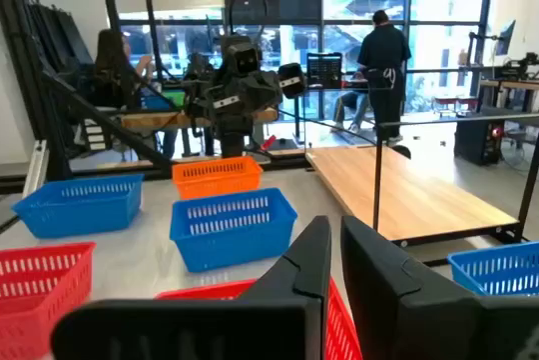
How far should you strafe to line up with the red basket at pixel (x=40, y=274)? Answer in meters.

Left by 0.302 m.

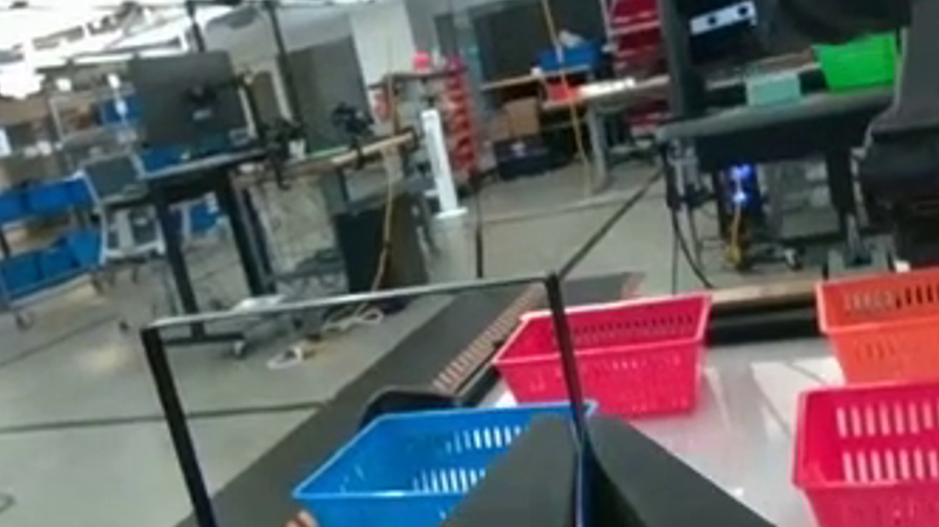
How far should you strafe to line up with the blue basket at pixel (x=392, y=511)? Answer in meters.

Left by 0.061 m.

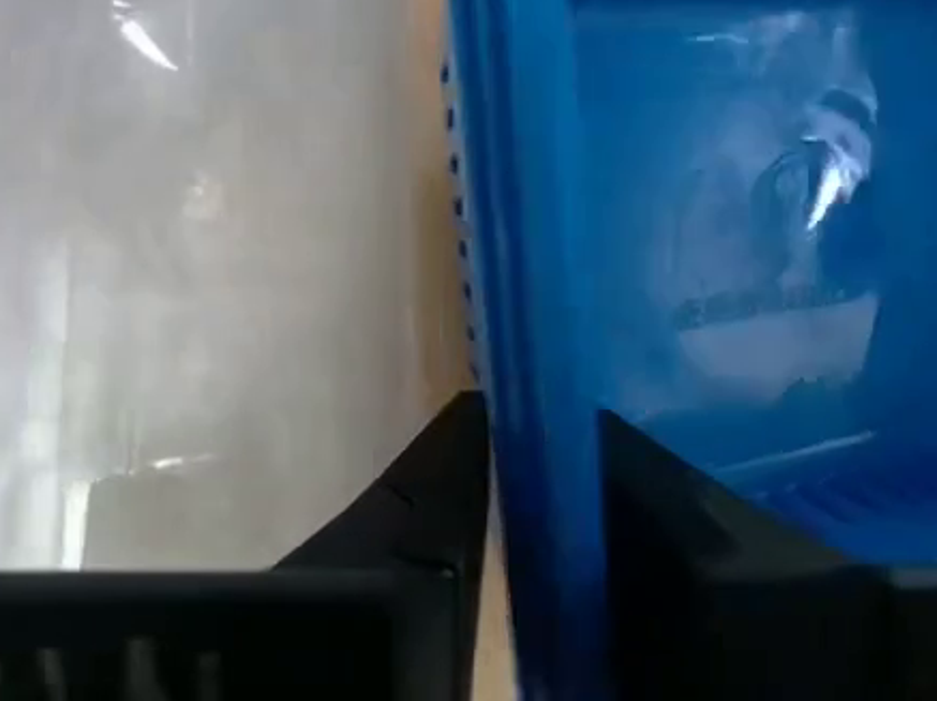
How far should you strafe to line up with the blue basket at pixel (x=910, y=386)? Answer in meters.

Right by 0.111 m.

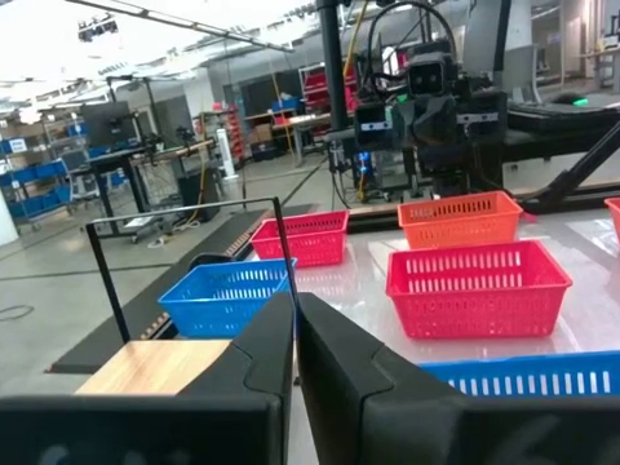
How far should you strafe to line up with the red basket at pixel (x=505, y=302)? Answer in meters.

Right by 0.205 m.

